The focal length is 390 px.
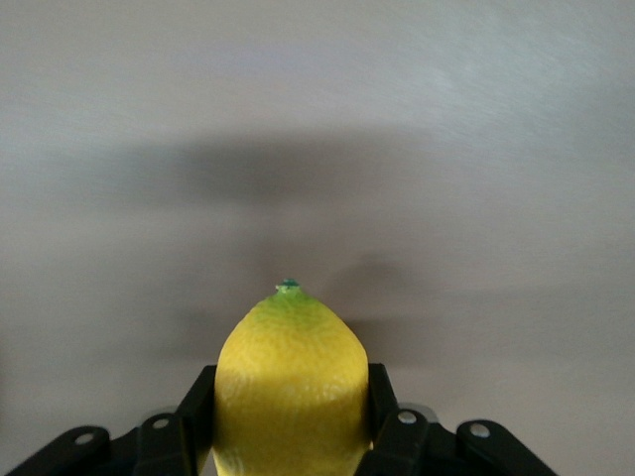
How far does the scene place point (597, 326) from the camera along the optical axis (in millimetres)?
181

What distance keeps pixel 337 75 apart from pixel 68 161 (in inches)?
5.48

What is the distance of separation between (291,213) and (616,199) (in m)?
0.144

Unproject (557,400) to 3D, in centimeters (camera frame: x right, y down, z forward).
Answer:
(12.1, 8.2, 19.4)

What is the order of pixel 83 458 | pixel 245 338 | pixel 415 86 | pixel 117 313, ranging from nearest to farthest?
pixel 83 458
pixel 245 338
pixel 415 86
pixel 117 313

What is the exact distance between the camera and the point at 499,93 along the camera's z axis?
159 mm

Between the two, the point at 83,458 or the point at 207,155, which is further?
the point at 207,155

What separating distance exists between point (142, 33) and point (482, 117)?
154 mm

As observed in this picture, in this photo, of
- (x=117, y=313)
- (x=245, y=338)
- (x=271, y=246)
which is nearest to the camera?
(x=245, y=338)

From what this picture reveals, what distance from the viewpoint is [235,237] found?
19.1 centimetres

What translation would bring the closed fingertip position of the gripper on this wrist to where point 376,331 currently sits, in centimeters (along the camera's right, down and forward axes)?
(4.0, -1.3, 3.2)

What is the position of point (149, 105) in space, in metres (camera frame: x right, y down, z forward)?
(-0.080, -0.063, 0.178)

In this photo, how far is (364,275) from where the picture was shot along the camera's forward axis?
7.39 inches

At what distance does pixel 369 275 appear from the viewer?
18.8cm

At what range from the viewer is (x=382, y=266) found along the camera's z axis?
0.609 ft

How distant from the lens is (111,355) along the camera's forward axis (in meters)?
0.219

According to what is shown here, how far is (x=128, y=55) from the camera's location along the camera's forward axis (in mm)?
173

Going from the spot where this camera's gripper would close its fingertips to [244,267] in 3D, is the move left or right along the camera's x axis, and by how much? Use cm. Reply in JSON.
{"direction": "left", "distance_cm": 2.7}

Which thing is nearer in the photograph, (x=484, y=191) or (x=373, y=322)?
(x=484, y=191)

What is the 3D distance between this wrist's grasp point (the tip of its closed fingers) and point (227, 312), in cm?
5.8

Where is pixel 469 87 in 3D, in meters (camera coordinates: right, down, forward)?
(0.063, -0.064, 0.160)

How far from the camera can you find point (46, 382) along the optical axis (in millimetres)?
231

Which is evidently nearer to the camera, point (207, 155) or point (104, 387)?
point (207, 155)

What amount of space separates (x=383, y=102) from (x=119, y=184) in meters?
0.134

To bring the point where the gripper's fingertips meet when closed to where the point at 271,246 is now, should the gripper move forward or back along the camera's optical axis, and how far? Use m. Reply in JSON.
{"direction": "forward", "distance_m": 0.026}

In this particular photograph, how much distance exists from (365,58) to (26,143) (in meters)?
0.171

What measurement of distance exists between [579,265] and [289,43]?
16.4 cm
